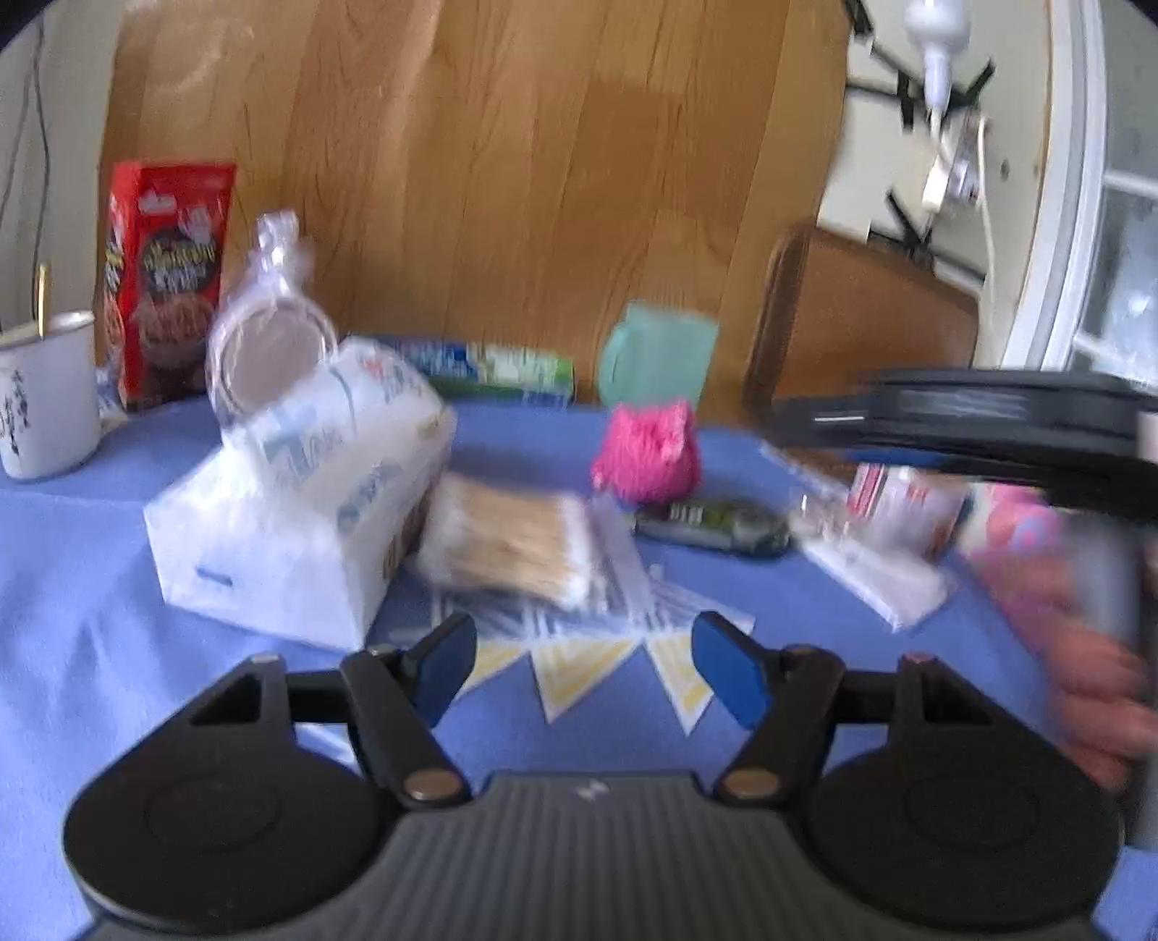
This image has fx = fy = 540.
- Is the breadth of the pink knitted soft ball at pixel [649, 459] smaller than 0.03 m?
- No
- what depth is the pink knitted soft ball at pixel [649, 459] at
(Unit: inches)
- Roughly 11.0 in
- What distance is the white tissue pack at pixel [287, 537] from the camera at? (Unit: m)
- Roughly 0.146 m
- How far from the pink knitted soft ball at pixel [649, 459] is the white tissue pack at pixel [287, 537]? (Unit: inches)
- Roughly 7.3 in
